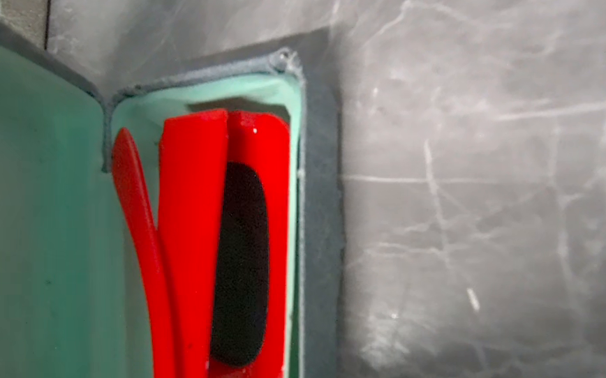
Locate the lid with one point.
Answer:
(24,333)

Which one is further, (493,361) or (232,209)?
(232,209)

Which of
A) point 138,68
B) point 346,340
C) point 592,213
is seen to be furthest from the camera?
point 138,68

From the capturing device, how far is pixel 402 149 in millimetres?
104

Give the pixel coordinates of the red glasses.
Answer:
(183, 298)

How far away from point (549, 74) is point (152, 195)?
0.287 ft

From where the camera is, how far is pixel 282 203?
0.11m

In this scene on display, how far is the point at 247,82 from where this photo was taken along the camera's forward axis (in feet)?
0.36

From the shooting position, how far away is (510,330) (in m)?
0.09

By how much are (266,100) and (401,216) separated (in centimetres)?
3.9

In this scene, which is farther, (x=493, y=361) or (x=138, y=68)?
(x=138, y=68)

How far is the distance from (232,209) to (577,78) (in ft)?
0.24

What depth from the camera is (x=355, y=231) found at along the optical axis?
109 millimetres

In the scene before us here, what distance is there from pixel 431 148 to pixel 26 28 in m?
0.14

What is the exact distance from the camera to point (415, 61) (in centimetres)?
10.4

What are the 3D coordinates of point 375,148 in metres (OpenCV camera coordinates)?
(0.016, -0.008, 0.107)

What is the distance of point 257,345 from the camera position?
0.11m

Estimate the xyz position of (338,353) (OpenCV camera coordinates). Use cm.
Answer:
(0.8, 3.6, 10.9)

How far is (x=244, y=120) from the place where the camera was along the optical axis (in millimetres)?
111
